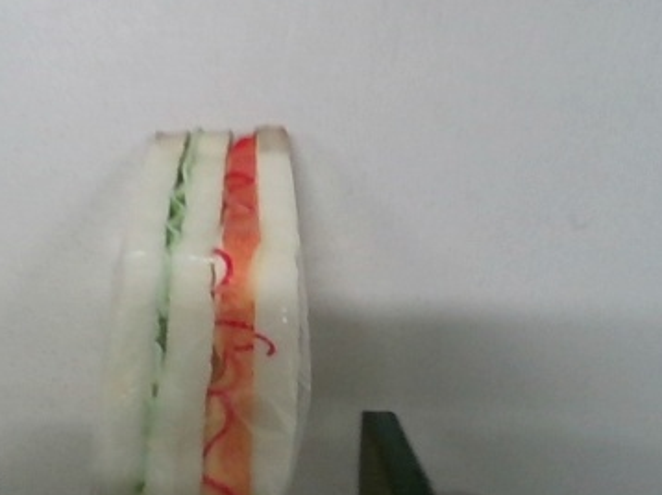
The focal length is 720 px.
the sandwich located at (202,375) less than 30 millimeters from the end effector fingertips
Yep
